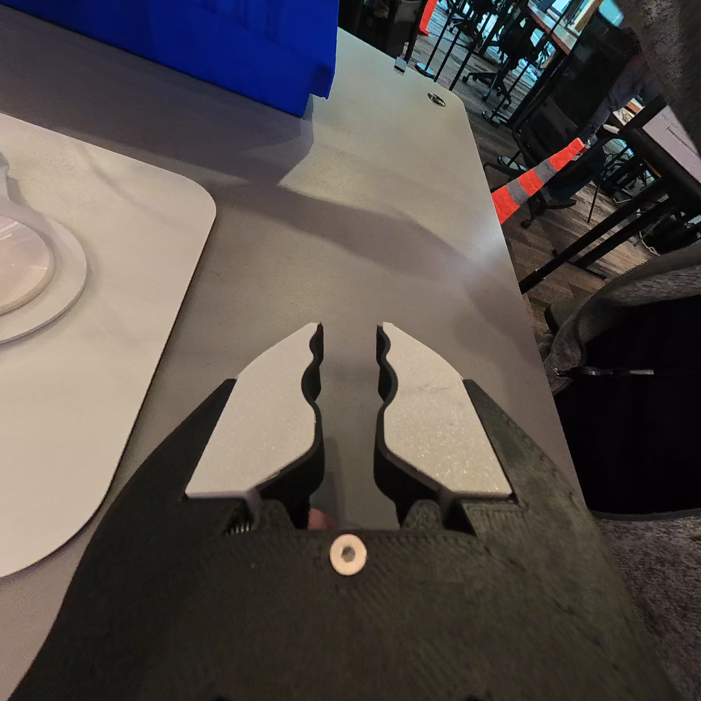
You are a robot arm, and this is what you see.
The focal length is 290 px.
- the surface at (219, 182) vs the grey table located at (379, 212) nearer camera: the surface at (219, 182)
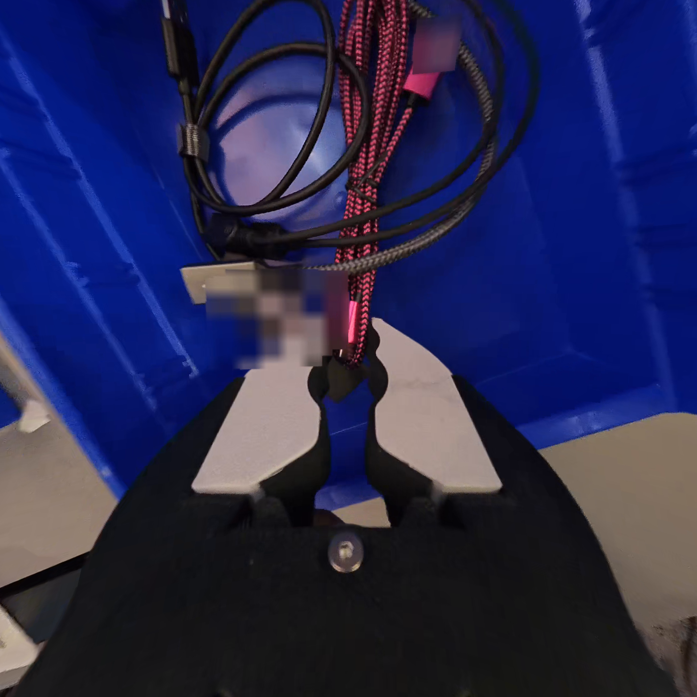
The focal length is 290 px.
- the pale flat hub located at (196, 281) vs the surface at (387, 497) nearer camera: the surface at (387, 497)
